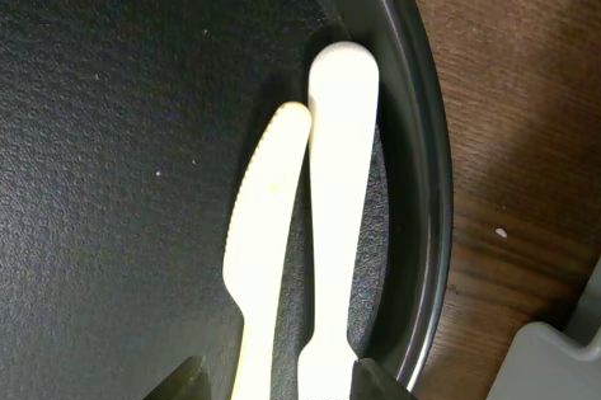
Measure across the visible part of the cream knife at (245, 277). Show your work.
Real size ≈ 2.2 cm
Endpoints: (222, 275), (280, 282)
Size in pixels = sqrt((280 - 222)^2 + (282 - 275)^2) = 58 px
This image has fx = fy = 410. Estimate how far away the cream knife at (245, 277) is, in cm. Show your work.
Distance = focal length * real size / size in pixels = 410 * 2.2 / 58 = 15.6 cm
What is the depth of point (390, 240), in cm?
15.0
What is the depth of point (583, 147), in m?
0.150
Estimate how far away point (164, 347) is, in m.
0.169
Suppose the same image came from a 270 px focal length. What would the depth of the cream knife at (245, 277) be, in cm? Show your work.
Distance = focal length * real size / size in pixels = 270 * 2.2 / 58 = 10.2 cm
